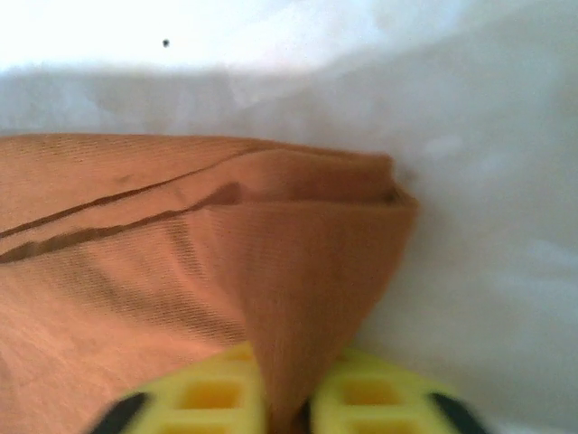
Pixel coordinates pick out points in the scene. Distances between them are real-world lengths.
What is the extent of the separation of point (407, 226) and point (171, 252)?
0.064 m

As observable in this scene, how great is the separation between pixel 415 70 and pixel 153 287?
9.0 centimetres

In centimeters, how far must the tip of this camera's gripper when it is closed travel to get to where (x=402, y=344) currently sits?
2.9

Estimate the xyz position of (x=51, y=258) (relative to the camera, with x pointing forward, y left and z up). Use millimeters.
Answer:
(123, 83, -13)

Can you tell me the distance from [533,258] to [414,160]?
28 millimetres

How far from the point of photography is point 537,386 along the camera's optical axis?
7.0cm

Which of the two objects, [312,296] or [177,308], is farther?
[177,308]

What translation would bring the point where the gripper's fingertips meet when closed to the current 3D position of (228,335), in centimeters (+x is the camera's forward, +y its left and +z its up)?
(0.5, 1.8, 0.3)

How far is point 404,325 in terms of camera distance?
81 mm

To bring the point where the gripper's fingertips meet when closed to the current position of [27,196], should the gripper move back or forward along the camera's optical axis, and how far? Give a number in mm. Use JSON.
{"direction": "forward", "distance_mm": 27}

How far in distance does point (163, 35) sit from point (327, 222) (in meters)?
0.067

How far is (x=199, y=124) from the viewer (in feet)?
0.313

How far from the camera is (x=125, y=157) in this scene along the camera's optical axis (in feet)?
0.324

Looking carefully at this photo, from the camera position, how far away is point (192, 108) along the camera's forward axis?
0.095 m

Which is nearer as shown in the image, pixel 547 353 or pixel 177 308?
pixel 547 353

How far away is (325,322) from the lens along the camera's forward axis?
7.2 centimetres

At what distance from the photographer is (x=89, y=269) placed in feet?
0.381

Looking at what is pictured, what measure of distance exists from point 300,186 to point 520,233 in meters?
0.043

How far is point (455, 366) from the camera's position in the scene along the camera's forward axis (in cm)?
7.8

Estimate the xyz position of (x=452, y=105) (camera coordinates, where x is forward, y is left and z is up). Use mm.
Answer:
(63, -29, 21)

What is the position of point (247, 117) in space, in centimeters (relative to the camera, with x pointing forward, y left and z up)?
(8.7, 1.0, 2.5)

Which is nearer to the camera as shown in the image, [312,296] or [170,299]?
[312,296]

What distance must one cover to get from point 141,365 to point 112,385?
2.3 centimetres

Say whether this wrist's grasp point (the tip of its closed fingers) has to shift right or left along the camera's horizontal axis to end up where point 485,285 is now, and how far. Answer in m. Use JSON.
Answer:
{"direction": "right", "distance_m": 0.038}

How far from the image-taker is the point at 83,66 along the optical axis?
0.114 metres
